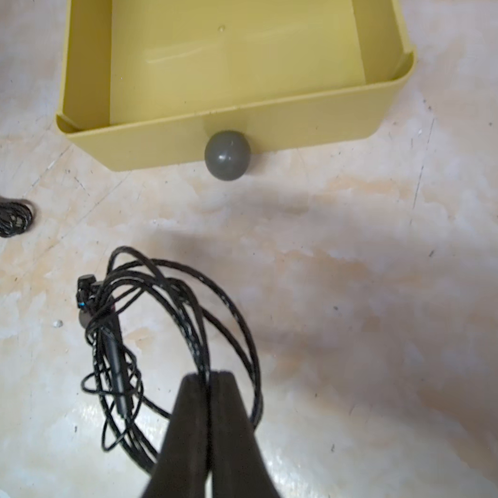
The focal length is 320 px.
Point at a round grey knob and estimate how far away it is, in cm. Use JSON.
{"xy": [228, 152], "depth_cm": 18.5}
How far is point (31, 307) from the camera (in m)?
0.230
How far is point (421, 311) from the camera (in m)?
0.180
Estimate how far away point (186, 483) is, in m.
0.061
